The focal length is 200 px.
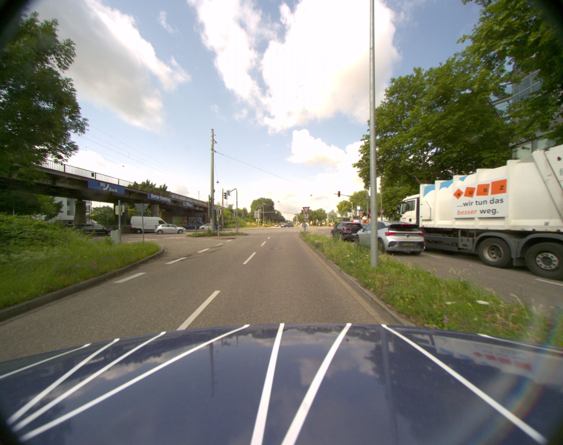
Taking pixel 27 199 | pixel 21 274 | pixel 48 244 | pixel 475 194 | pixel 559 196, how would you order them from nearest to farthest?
pixel 559 196
pixel 21 274
pixel 475 194
pixel 48 244
pixel 27 199

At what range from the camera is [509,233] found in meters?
6.11

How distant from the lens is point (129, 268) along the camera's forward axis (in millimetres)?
7341

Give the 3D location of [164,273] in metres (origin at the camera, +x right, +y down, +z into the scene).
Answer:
(-4.20, 1.73, 7.06)

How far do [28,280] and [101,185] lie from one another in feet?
81.4

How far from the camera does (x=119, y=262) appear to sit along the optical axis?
728 centimetres

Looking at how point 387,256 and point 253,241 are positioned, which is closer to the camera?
point 387,256

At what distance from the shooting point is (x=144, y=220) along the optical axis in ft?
93.3

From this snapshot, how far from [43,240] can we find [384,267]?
14.8m

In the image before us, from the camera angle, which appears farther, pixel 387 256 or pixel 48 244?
pixel 48 244

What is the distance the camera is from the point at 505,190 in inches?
245

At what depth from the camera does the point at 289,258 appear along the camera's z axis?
9.12 metres

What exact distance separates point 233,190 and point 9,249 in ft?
70.0

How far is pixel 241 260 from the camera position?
8941 mm

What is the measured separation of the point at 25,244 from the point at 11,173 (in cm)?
346

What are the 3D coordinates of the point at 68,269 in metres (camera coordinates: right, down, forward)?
(-6.22, 1.31, 5.73)

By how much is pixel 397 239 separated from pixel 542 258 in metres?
3.46

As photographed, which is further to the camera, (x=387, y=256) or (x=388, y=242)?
(x=388, y=242)

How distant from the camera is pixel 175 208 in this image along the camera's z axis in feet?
157

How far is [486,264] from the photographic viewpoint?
7.82 metres

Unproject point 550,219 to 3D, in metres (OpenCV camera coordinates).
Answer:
(6.91, -0.14, 5.10)

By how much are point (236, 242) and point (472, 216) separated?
14606mm

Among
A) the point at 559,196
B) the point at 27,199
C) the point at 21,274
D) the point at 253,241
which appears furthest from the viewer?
the point at 27,199
